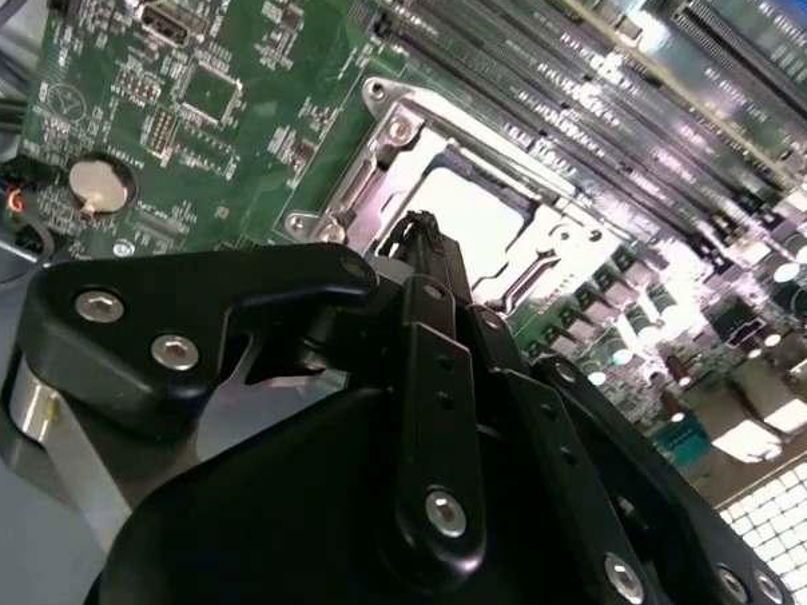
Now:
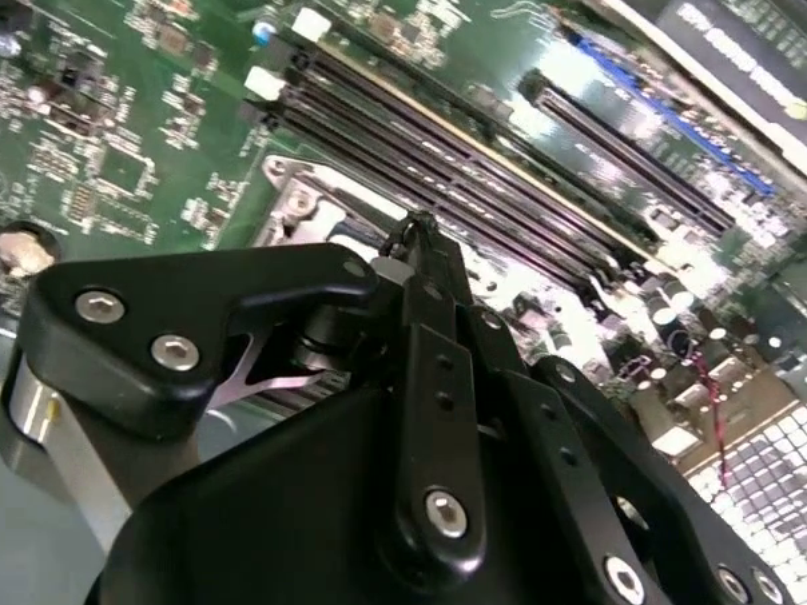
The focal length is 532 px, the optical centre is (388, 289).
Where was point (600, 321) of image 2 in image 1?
[720, 274]
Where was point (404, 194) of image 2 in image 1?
[513, 123]
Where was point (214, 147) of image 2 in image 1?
[310, 68]
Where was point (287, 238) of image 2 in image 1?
[382, 172]
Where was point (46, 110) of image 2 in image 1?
[137, 18]
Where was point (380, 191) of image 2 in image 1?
[485, 121]
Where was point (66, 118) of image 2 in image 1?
[164, 25]
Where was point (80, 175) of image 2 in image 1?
[165, 99]
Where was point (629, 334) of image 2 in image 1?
[739, 297]
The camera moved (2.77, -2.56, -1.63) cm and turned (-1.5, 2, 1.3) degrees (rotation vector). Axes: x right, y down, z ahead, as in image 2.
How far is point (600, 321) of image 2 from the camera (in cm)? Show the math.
Same point in image 1: (720, 274)
Lens distortion: small
Corrected for the turn = (720, 274) rotated by (1.5, -2, -1.3) degrees = (695, 253)
Shift in x = 695 − 600 = 95 px
Pixels from centre = 695 − 388 = 307 px
Depth = (focal length × move right − pixels from centre × move ahead) ÷ shift = (532 × 2.77 − 307 × (-1.63)) ÷ 95 = (1473.64 − (-500.41)) ÷ 95 = 1974.05 ÷ 95 = 20.8 cm
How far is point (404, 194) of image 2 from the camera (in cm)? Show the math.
Same point in image 1: (513, 123)
Lens distortion: small
Corrected for the turn = (513, 123) rotated by (1.5, -2, -1.3) degrees = (491, 106)
Shift in y = 106 − 194 = -88 px
Pixels from centre = 106 − 289 = -183 px
Depth = (focal length × move down − pixels from centre × move ahead) ÷ shift = (532 × (-2.56) − (-183) × (-1.63)) ÷ (-88) = (-1361.92 − 298.29) ÷ (-88) = -1660.21 ÷ (-88) = 18.9 cm
